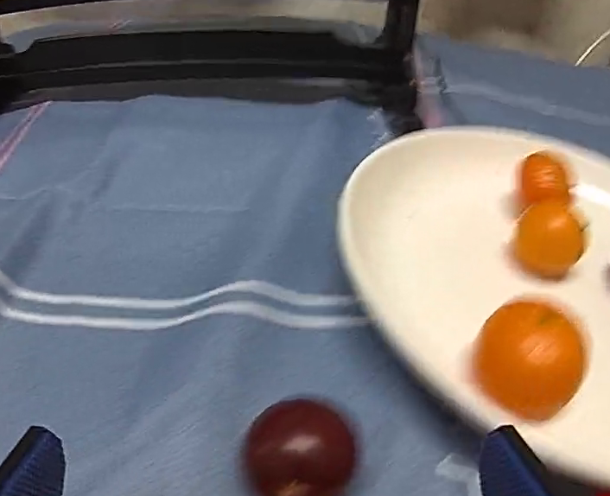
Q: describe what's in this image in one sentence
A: A white dish holding orange fruits sits on a blue cloth with white stripes, with a dark red round object on the cloth beside it and a black frame-like item behind.
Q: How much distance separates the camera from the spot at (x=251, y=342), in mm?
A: The image puts the spot at (x=251, y=342) at a depth of 214 mm.
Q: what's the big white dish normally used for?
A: It's normally used for holding or serving food.
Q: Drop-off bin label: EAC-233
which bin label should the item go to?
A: EAC-233
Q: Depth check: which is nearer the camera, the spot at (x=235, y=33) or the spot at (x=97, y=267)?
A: From the camera's viewpoint, the closer of the spot at (x=235, y=33) and the spot at (x=97, y=267) is the spot at (x=97, y=267).
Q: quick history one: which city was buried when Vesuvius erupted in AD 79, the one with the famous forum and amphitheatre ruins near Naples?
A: Pompeii was buried by the eruption of Vesuvius in AD 79.
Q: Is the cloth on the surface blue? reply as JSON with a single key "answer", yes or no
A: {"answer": "yes"}
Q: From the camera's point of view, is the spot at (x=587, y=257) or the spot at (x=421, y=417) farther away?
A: As for the spot at (x=421, y=417) and the spot at (x=587, y=257), the farther away is the spot at (x=587, y=257).
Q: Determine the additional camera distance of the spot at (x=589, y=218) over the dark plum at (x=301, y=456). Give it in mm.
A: The difference in camera distance, the spot at (x=589, y=218) minus the dark plum at (x=301, y=456), is 160 mm.
